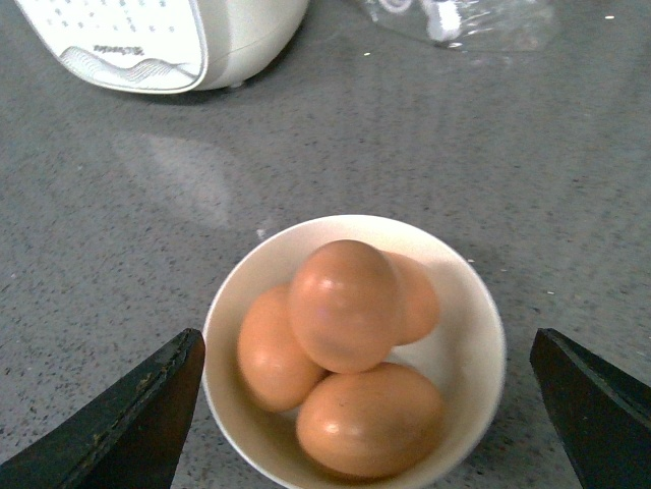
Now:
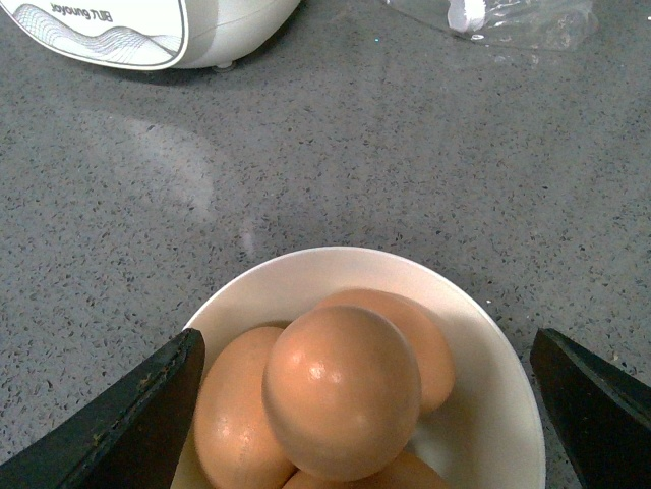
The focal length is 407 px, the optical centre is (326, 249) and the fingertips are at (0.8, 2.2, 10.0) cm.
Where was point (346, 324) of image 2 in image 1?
[347, 251]
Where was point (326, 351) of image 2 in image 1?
[333, 269]
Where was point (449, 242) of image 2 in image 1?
[436, 216]
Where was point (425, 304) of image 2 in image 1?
[414, 257]
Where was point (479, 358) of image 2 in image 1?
[458, 295]
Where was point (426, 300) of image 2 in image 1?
[415, 253]
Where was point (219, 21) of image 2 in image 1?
[232, 48]
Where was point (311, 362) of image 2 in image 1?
[323, 277]
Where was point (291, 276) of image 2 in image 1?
[301, 244]
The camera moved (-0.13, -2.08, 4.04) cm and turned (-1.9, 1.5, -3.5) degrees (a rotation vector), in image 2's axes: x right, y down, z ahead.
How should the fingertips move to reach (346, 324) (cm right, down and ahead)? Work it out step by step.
In image 1: (347, 251)
Lens distortion: small
Without the rotation = (347, 251) rotated by (1.9, -1.5, 3.5) degrees = (337, 238)
Shift in y = 238 - 324 = -86 px
Pixels from centre = 238 - 249 = -11 px
Depth = (focal length * move down - pixels from centre * move ahead) / shift = (407 * (-2.08) - (-11) * 4.04) / (-86) = (-846.56 - (-44.44)) / (-86) = -802.12 / (-86) = 9.3 cm
Right of the camera = (x - centre x) * depth / focal length = (346 - 326) * 9.3 / 407 = 0.5 cm
Down from the camera = (y - centre y) * depth / focal length = (324 - 249) * 9.3 / 407 = 1.7 cm
Offset = (right, down, depth) - fingertips = (0.5, 1.7, 9.3) - (0.8, 2.2, 10.0) = (-0.3, -0.5, -0.7) cm
Would closing now pinch that exact spot? yes
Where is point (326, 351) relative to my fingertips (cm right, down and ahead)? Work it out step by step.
In image 1: (333, 269)
Lens distortion: small
Without the rotation = (333, 269) rotated by (1.9, -1.5, 3.5) degrees = (322, 256)
Shift in y = 256 - 351 = -95 px
Pixels from centre = 256 - 249 = 7 px
Depth = (focal length * move down - pixels from centre * move ahead) / shift = (407 * (-2.08) - 7 * 4.04) / (-95) = (-846.56 - 28.28) / (-95) = -874.84 / (-95) = 9.2 cm
Right of the camera = (x - centre x) * depth / focal length = (326 - 326) * 9.2 / 407 = 0.0 cm
Down from the camera = (y - centre y) * depth / focal length = (351 - 249) * 9.2 / 407 = 2.3 cm
Offset = (right, down, depth) - fingertips = (0.0, 2.3, 9.2) - (0.8, 2.2, 10.0) = (-0.8, 0.1, -0.8) cm
Would closing now pinch that exact spot? yes
